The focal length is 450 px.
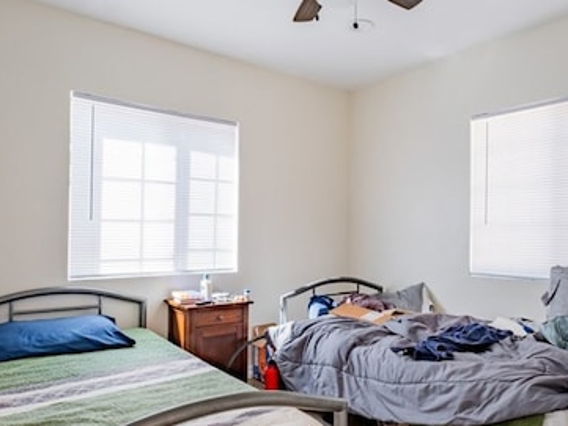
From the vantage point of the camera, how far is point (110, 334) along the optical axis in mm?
2859

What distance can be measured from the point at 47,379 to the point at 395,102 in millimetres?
3549

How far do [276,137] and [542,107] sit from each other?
222 cm

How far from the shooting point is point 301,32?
3.47m

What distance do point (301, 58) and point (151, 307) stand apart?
7.89 ft

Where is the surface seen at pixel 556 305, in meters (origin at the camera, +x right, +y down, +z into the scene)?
(1.76, 0.60, 2.81)

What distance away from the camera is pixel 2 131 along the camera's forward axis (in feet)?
9.93

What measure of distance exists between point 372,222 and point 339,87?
1438 millimetres

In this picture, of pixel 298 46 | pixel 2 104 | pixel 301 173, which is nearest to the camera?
pixel 2 104

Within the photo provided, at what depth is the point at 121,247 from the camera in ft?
11.4

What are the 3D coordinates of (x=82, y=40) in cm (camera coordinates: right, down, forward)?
(-140, -121, 334)

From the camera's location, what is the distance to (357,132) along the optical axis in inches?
187

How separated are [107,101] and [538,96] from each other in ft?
10.3

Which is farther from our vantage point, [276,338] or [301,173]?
[301,173]

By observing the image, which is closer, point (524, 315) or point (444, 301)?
point (524, 315)

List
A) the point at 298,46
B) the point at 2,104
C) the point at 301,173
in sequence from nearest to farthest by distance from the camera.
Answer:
the point at 2,104, the point at 298,46, the point at 301,173

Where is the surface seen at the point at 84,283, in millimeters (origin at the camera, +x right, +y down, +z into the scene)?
(-1402, 507, 3272)

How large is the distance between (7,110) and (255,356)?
255 cm

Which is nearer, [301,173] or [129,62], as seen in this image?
[129,62]

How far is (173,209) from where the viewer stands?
12.2 feet

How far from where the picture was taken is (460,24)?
3.25 meters

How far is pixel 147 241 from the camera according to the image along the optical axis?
3.57 m

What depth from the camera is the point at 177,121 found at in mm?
3765
